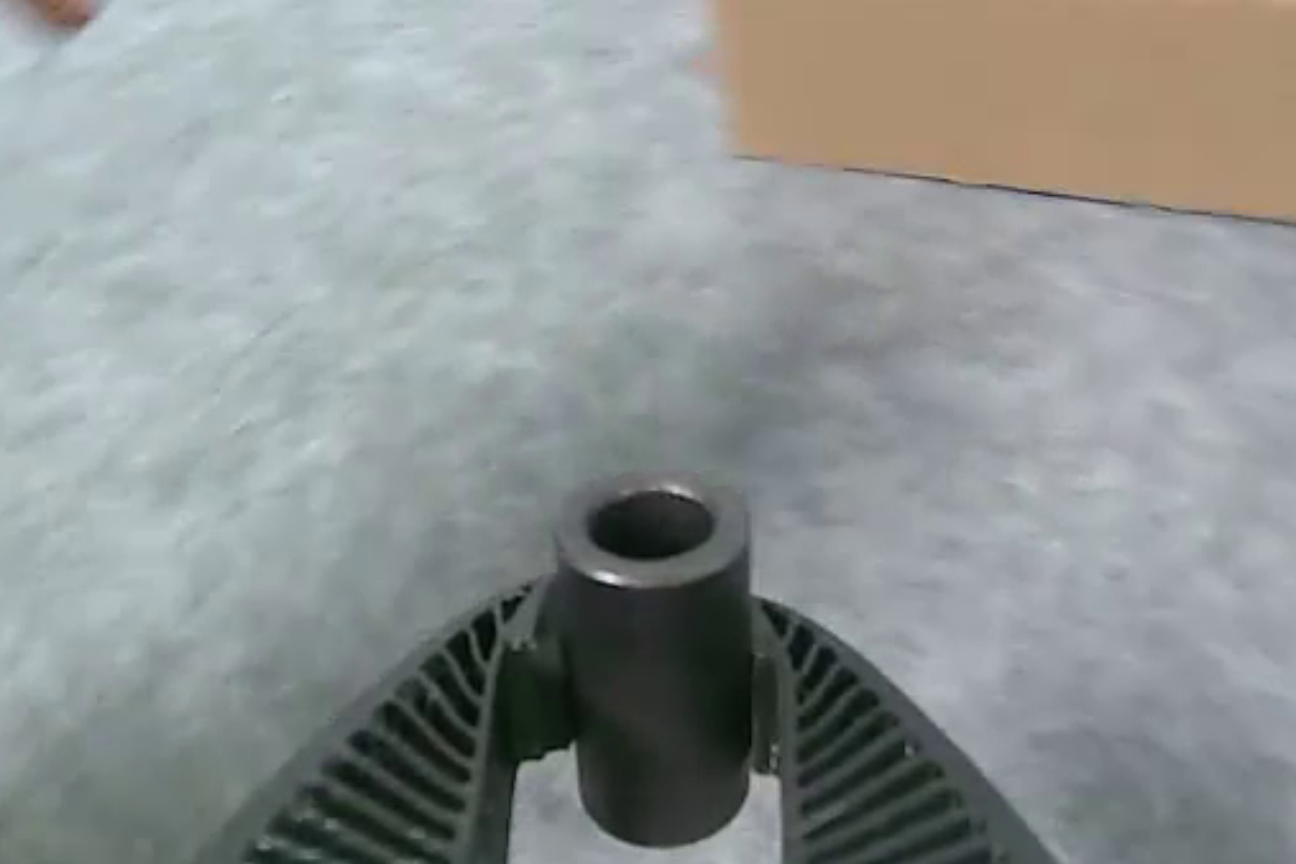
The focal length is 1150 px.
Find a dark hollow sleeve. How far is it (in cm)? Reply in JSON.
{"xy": [655, 663], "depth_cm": 11.8}
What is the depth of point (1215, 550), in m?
0.249
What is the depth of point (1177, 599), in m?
0.245
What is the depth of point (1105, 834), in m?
0.222
